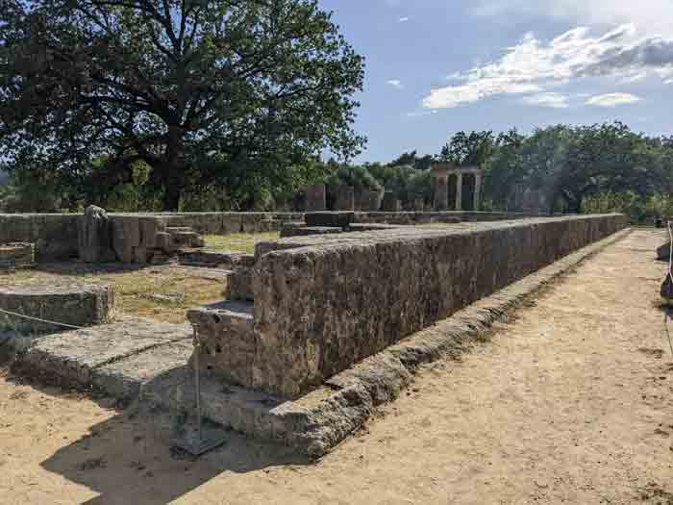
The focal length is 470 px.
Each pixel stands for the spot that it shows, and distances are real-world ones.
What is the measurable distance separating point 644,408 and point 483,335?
1.54m

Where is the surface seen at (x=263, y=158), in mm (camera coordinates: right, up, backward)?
(-2652, 3442, -17312)

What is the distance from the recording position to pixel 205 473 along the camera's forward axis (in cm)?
223

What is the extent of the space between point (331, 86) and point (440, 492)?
58.9 ft

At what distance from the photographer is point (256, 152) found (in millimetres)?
17625

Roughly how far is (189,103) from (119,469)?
17.5m

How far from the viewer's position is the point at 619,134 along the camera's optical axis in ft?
114

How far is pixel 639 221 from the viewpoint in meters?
38.3

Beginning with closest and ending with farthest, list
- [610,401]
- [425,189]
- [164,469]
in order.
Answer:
[164,469] → [610,401] → [425,189]

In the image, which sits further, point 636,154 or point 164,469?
point 636,154

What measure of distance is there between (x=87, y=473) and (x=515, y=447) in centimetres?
214

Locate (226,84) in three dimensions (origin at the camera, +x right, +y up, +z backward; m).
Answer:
(-3.57, 5.45, -15.36)

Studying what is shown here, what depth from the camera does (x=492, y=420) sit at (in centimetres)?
279

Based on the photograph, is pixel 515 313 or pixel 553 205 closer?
pixel 515 313

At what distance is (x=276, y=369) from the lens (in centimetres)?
267

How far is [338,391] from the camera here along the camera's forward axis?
276 cm

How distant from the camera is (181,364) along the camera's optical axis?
3.25 metres

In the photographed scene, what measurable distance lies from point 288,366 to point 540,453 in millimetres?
1393

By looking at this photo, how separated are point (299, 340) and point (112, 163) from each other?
17278 millimetres

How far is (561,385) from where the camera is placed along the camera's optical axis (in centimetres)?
337

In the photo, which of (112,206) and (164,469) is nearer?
(164,469)

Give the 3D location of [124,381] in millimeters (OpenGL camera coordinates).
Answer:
(-1374, -835, -3070)

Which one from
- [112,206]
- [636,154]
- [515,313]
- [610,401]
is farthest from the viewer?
[636,154]
